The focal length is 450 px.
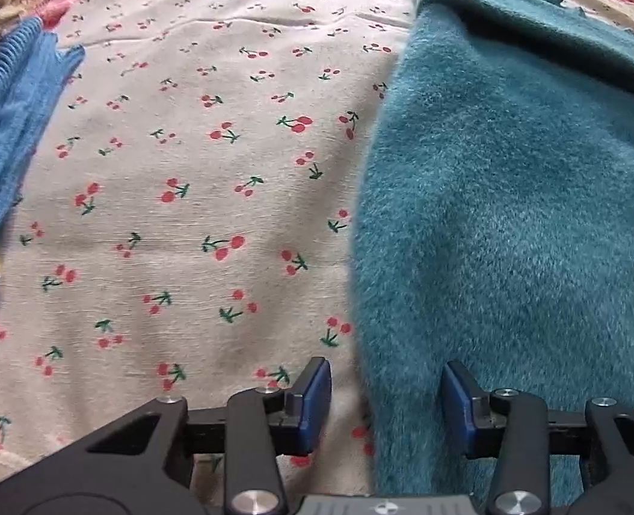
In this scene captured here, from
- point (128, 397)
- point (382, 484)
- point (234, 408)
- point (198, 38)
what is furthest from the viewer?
point (198, 38)

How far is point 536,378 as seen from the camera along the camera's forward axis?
5.78 inches

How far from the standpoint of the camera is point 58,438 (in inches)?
5.48

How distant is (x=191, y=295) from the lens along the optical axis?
169 mm

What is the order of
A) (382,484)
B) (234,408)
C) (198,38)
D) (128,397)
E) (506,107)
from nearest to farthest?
(234,408) → (382,484) → (128,397) → (506,107) → (198,38)

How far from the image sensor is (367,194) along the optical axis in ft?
0.592

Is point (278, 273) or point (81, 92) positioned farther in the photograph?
point (81, 92)

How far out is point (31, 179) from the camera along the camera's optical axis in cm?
20.1

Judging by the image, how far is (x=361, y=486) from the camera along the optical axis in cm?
13.9

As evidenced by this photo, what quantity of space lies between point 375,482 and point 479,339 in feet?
0.205

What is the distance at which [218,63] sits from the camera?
0.253 m

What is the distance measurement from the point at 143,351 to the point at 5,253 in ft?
0.315

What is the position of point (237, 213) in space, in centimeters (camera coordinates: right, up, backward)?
(-3.4, 1.9, -18.8)

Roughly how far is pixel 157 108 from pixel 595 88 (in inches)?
11.48

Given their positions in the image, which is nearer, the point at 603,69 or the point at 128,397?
the point at 128,397

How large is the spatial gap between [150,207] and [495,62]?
0.215 m

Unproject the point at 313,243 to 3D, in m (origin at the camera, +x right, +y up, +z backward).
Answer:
(-0.001, 0.006, -0.188)

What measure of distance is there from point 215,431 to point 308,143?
5.82 inches

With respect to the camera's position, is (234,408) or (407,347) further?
(407,347)

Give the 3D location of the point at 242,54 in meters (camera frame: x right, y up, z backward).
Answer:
(-0.051, 0.128, -0.262)

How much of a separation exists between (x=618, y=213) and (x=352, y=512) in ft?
0.698

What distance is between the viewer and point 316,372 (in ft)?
0.409

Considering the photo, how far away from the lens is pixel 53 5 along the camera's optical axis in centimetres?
32.8
